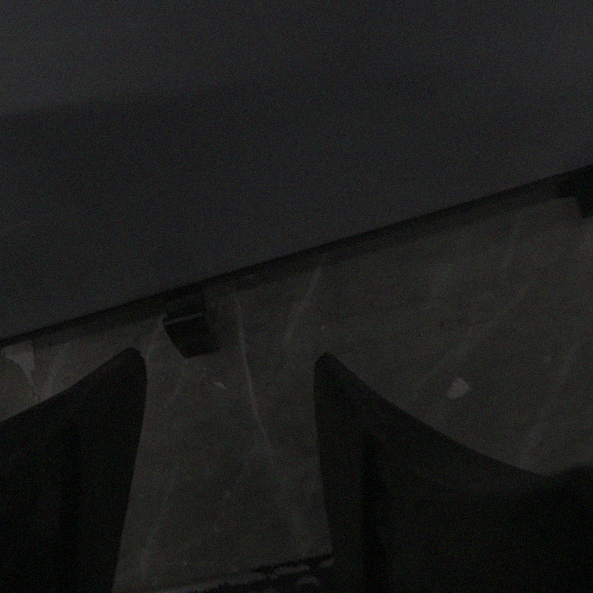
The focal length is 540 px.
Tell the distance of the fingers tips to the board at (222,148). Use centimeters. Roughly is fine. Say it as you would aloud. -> six centimetres
